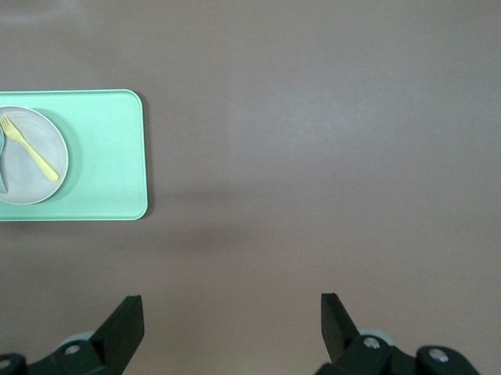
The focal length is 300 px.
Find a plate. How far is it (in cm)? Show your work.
Pixel: (27, 183)
Edges: (34, 110), (34, 203)
Size in pixels = 203 − 110 = 93 px
True size ≈ 19.1 cm
Depth = focal length × true size / size in pixels = 300 × 19.1 / 93 = 61.6 cm
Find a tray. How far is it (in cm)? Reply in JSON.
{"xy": [102, 155], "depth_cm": 62.2}
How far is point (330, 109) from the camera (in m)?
0.60
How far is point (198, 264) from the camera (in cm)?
65.4
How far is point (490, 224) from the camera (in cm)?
62.3
